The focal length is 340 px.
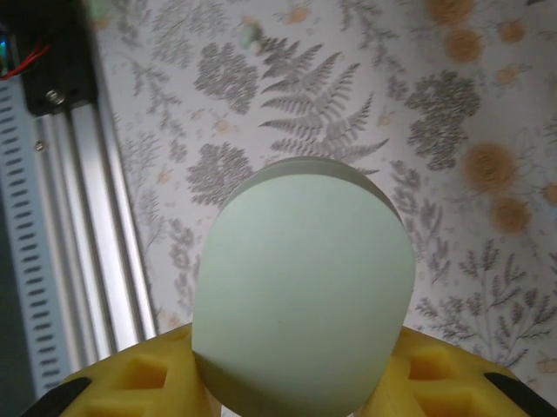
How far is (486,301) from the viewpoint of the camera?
0.27m

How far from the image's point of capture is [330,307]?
2.42 inches

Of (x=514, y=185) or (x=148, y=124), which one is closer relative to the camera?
(x=514, y=185)

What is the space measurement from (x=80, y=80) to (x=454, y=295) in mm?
387

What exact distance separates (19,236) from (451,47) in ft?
1.43

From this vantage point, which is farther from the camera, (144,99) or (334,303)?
(144,99)

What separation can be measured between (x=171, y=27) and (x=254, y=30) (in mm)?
85

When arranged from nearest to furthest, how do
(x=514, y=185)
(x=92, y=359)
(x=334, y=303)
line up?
(x=334, y=303)
(x=514, y=185)
(x=92, y=359)

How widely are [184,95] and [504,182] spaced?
28.8 centimetres

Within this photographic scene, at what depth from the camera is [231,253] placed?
6.1 cm

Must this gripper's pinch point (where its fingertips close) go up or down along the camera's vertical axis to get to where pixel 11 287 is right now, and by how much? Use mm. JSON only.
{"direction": "down", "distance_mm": 42}

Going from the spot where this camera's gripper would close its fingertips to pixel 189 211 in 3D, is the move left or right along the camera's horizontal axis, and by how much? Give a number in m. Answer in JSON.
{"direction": "left", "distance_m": 0.084}

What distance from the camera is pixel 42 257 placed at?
325 millimetres

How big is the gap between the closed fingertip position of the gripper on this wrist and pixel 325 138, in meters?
0.23

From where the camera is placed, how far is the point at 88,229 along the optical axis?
320 millimetres

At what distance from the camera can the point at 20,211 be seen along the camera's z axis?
1.087 ft

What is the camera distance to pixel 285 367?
2.58 inches

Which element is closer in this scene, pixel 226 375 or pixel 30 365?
pixel 226 375

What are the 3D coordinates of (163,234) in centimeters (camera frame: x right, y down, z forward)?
(-10.8, 2.4, 31.0)

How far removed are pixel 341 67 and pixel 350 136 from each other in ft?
0.21

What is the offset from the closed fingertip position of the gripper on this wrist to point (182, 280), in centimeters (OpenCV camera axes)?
(-9.0, 2.9, 21.2)

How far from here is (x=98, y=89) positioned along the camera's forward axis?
329mm

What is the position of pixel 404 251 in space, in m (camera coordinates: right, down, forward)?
(0.021, 0.007, 0.059)

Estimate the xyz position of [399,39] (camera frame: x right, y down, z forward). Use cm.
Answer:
(10.3, -14.7, 29.3)

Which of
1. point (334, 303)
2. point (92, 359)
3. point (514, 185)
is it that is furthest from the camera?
point (92, 359)

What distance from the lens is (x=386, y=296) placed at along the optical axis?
0.06 metres

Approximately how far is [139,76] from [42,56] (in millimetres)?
99
